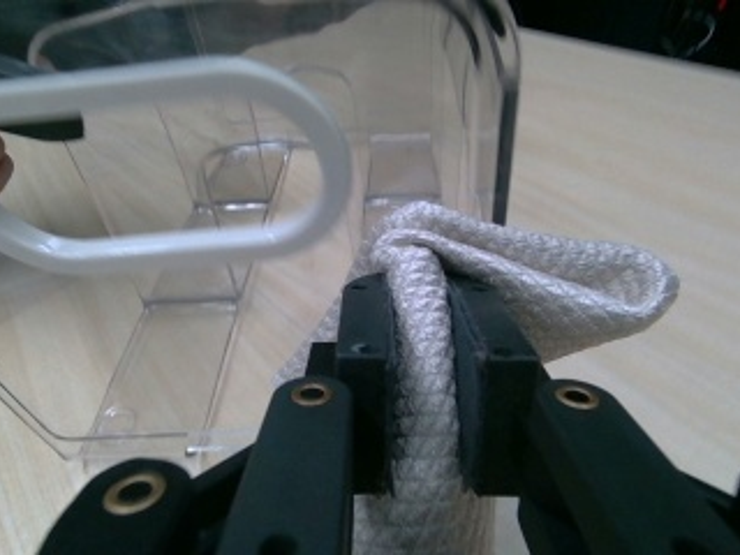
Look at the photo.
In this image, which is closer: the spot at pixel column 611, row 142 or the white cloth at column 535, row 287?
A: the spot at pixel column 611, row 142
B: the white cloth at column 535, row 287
B: the white cloth at column 535, row 287
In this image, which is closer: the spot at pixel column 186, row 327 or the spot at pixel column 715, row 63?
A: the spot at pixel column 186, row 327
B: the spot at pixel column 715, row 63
A: the spot at pixel column 186, row 327
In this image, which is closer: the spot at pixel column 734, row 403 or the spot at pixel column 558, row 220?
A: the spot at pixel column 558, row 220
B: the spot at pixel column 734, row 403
B: the spot at pixel column 734, row 403
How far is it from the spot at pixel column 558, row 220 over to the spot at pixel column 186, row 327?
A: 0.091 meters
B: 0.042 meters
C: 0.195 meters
C: 0.195 meters
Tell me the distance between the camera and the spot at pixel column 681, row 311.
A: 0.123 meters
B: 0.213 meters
B: 0.213 meters
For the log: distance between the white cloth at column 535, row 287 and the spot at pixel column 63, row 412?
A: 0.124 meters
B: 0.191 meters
B: 0.191 meters
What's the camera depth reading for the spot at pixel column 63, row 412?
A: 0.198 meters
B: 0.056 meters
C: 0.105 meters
A: 0.198 meters
